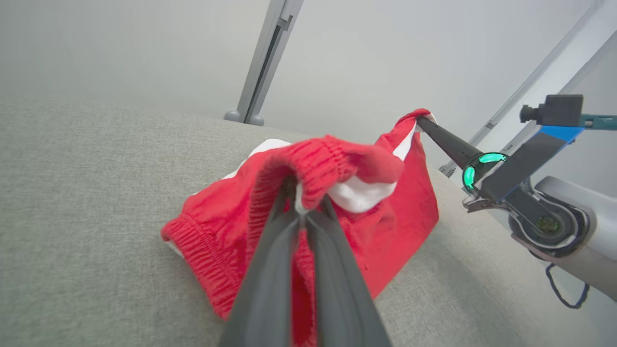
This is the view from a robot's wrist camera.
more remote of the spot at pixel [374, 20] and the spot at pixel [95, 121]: the spot at pixel [374, 20]
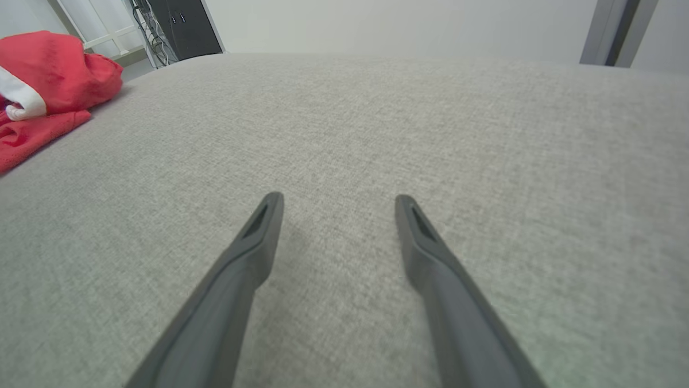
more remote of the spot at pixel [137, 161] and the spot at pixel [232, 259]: the spot at pixel [137, 161]
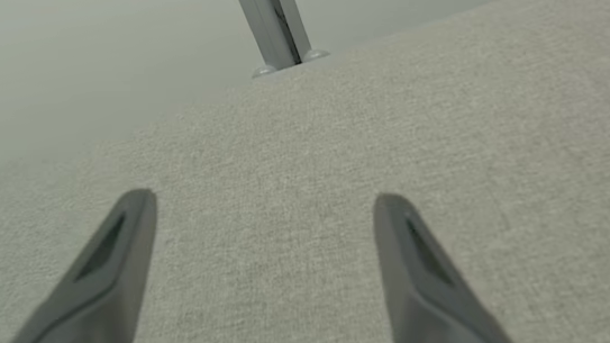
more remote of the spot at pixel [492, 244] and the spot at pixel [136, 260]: the spot at pixel [492, 244]
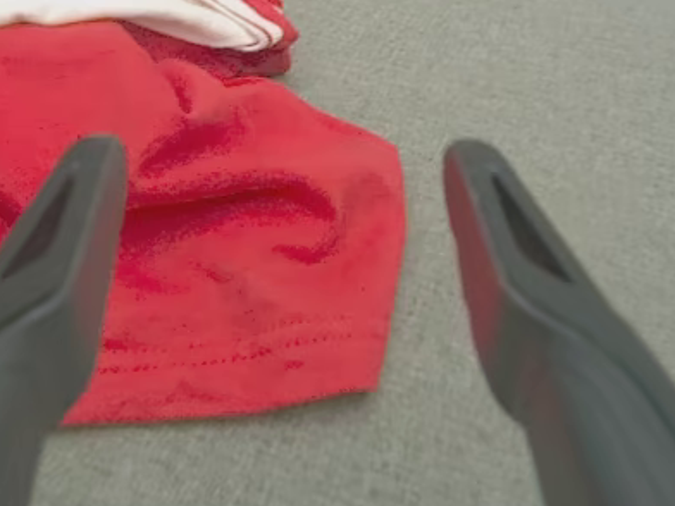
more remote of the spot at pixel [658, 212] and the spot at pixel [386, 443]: the spot at pixel [658, 212]
